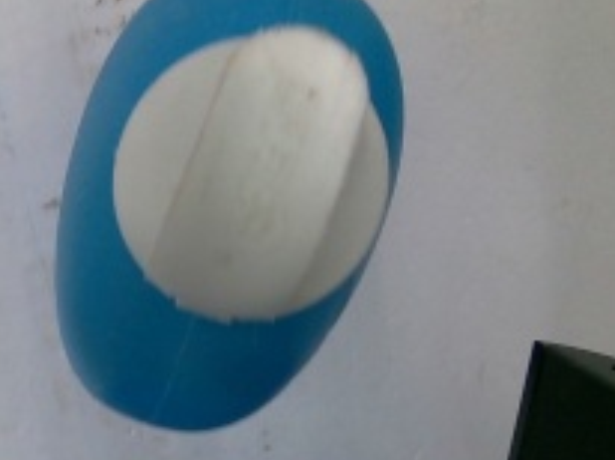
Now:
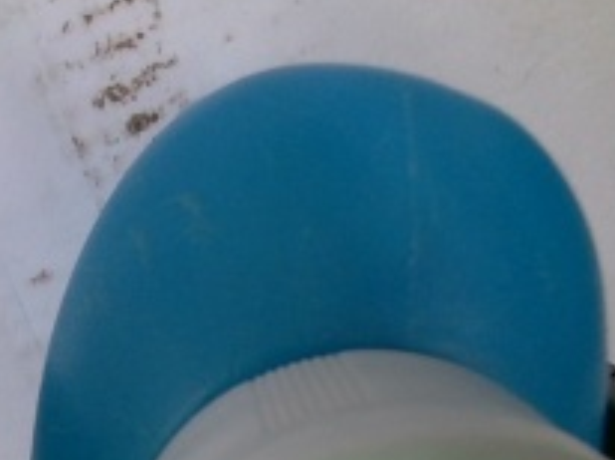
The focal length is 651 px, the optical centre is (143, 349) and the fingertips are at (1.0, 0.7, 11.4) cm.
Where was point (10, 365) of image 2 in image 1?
[17, 276]
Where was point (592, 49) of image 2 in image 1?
[512, 69]
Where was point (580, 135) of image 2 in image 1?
[499, 138]
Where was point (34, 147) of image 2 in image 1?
[61, 96]
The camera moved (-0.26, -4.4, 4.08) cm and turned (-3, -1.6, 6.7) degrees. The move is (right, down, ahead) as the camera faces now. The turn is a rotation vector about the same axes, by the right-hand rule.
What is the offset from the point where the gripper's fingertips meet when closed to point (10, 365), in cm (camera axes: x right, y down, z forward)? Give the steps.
In image 1: (17, 276)
Lens distortion: small
With the camera's turn undone = (17, 276) rotated by (3, 1.6, -6.7) degrees = (25, 256)
Shift in y = 256 - 365 = -109 px
Pixels from centre = 256 - 349 = -93 px
Depth = (focal length · move down - pixels from centre · move ahead) / shift = (651 · (-4.4) - (-93) · 4.08) / (-109) = (-2864.4 - (-379.44)) / (-109) = -2484.96 / (-109) = 22.8 cm
Right of the camera = (x - centre x) · depth / focal length = (10 - 143) · 22.8 / 651 = -4.7 cm
Down from the camera = (y - centre y) · depth / focal length = (365 - 349) · 22.8 / 651 = 0.6 cm
From the fingertips = (right, down, depth) - fingertips = (-4.7, 0.6, 22.8) - (1.0, 0.7, 11.4) = (-5.7, -0.1, 11.4) cm
Between the fingers? no
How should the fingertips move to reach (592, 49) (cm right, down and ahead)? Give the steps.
In image 1: (512, 69)
Lens distortion: small
With the camera's turn undone = (512, 69) rotated by (3, 1.6, -6.7) degrees = (508, -22)
Shift in x = 508 - 592 = -84 px
Pixels from centre = 508 - 143 = 365 px
Depth = (focal length · move right - pixels from centre · move ahead) / shift = (651 · (-0.26) - 365 · 4.08) / (-84) = (-169.26 - 1489.2) / (-84) = -1658.46 / (-84) = 19.7 cm
Right of the camera ≈ 13.7 cm
Down from the camera ≈ -9.3 cm
From the fingertips = (right, down, depth) - fingertips = (13.7, -9.3, 19.7) - (1.0, 0.7, 11.4) = (12.7, -10.0, 8.3) cm
Between the fingers? no
